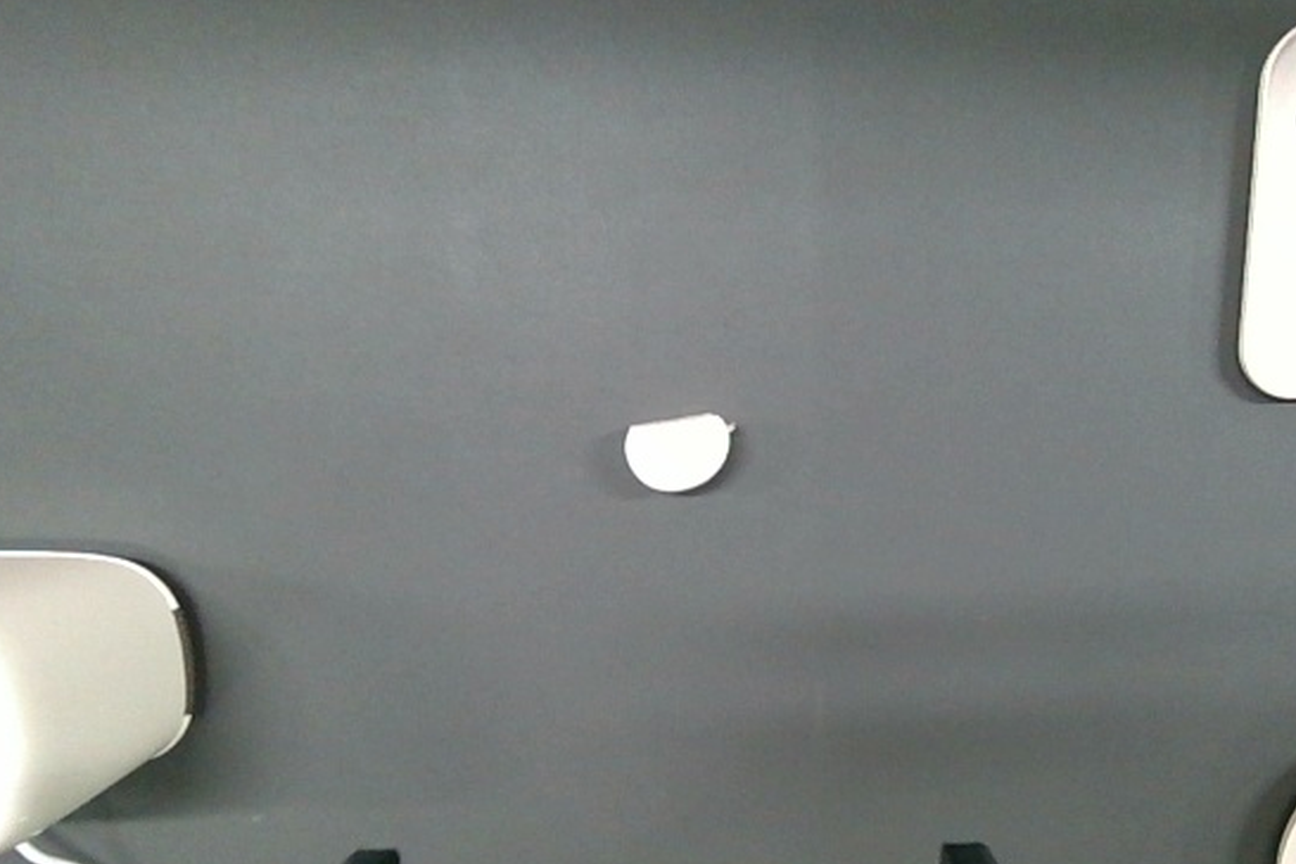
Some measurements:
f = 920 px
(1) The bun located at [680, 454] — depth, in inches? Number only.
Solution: 21.7
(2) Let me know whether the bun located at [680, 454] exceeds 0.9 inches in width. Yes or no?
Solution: yes
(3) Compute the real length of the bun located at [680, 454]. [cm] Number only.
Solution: 6.3
